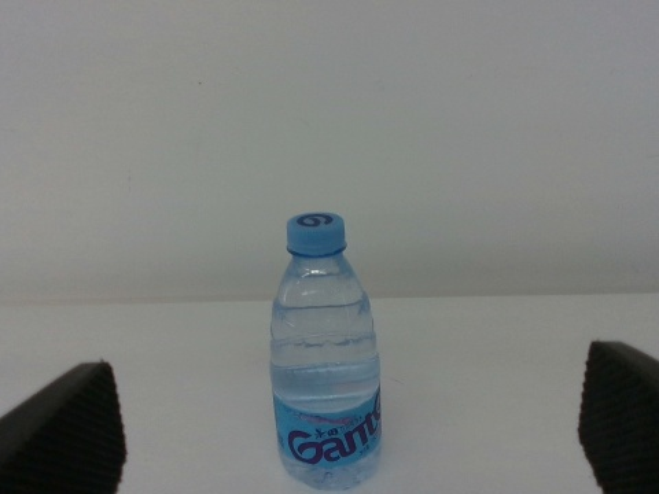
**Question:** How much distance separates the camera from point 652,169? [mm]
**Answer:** 610 mm

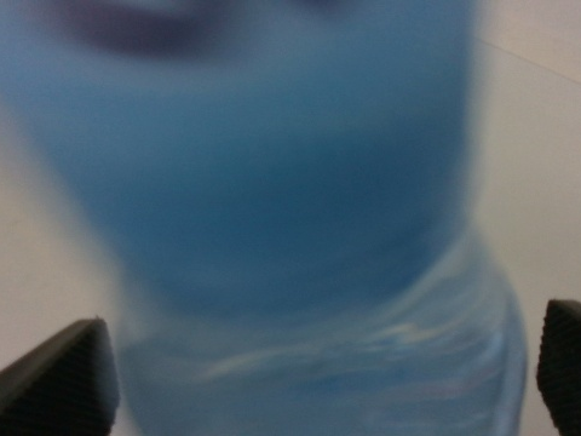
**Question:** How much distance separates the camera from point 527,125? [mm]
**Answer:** 254 mm

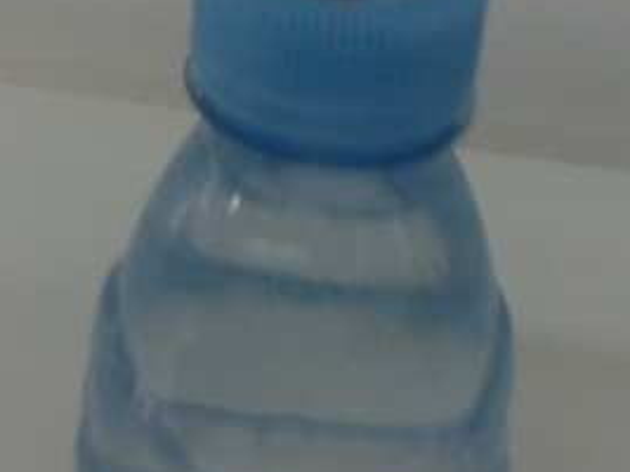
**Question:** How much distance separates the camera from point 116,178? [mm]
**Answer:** 344 mm

